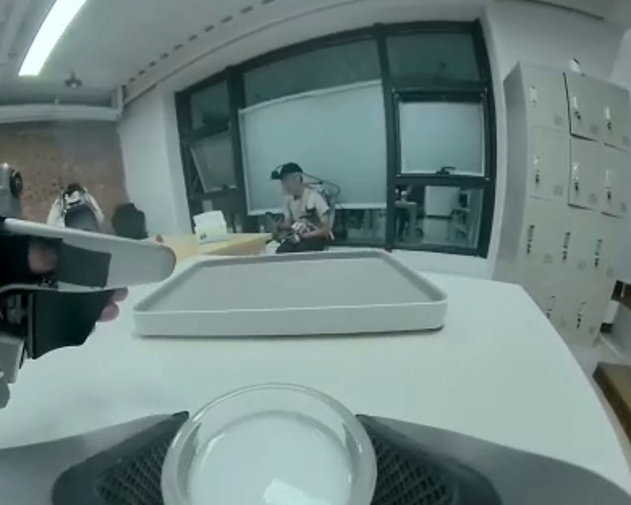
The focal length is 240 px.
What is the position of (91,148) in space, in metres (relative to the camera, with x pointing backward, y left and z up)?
(-2.529, 3.021, 1.654)

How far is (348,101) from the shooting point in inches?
90.65

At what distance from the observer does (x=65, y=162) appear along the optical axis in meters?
2.196

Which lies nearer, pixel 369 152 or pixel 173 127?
pixel 369 152

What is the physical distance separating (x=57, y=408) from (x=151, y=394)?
94mm

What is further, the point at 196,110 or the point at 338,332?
the point at 196,110

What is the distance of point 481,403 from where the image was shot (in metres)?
0.158

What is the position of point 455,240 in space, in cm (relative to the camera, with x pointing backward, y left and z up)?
(-231.4, -135.2, 14.8)

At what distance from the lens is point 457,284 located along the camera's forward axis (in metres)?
0.417

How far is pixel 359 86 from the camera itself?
2.235 meters

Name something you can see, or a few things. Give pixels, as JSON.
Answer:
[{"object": "tray", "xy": [292, 297]}, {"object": "cup", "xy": [269, 492]}]

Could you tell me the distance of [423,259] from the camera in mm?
2266

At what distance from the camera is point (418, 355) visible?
220 millimetres

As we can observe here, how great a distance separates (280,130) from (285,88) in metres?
0.472

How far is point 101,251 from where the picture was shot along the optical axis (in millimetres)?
104

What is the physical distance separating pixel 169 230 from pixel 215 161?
3.788 feet

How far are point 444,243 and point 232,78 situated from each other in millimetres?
2898
